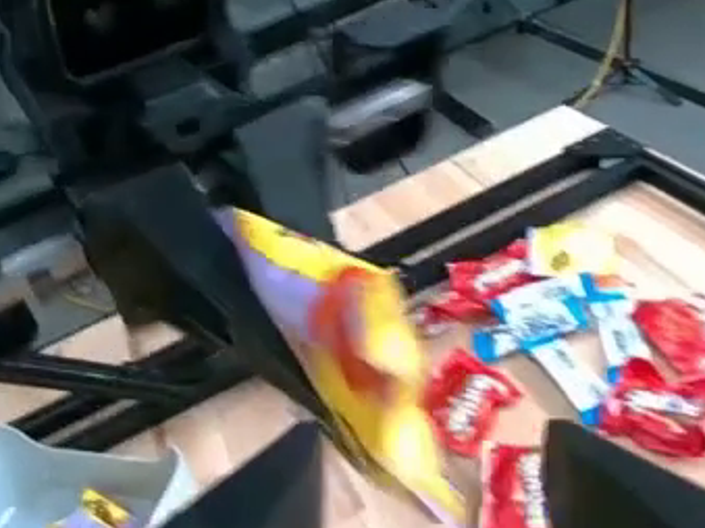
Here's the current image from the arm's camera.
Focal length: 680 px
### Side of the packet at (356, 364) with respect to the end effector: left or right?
Left.

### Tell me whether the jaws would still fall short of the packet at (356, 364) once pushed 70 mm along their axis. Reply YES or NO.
NO.

